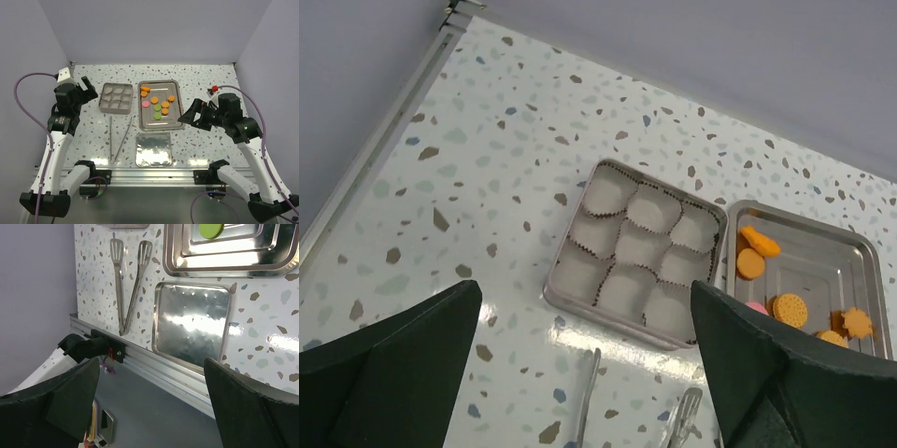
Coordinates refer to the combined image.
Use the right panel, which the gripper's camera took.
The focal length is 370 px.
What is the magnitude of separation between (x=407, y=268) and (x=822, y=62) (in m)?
0.608

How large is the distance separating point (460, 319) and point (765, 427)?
9.9 centimetres

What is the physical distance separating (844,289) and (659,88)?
1.366 ft

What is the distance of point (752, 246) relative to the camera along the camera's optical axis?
0.506 meters

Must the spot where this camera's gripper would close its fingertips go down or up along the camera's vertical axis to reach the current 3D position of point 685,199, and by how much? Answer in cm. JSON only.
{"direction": "up", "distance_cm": 6.0}

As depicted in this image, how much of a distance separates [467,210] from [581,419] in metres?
0.268

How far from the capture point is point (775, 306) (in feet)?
1.596

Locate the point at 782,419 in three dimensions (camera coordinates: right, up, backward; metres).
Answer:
(0.037, -0.040, -0.075)

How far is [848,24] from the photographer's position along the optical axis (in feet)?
1.514

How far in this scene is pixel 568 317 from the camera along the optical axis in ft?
1.370

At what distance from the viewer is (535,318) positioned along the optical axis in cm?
40.8

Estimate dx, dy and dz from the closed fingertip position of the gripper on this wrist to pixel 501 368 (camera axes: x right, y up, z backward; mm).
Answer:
(-100, -124, -233)

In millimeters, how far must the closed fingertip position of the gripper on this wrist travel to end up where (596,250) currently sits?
275

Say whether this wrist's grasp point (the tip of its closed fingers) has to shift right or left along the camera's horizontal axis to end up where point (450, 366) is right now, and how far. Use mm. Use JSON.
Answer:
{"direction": "left", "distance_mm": 42}

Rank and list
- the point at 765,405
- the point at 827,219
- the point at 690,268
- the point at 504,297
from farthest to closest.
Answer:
the point at 827,219, the point at 690,268, the point at 504,297, the point at 765,405

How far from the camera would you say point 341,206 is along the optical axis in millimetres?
403

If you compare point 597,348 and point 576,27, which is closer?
point 597,348

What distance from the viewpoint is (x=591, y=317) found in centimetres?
40.7

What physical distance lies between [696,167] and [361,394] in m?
0.522

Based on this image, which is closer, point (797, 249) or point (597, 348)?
point (597, 348)

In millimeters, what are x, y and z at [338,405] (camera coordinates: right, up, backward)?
(-51, -34, -68)

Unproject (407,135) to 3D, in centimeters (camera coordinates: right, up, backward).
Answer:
(-24.5, 11.3, -44.8)

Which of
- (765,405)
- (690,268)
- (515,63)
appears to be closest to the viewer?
(765,405)

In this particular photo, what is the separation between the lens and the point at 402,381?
90mm

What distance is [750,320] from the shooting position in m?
0.098

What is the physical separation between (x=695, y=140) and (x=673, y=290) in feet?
0.824
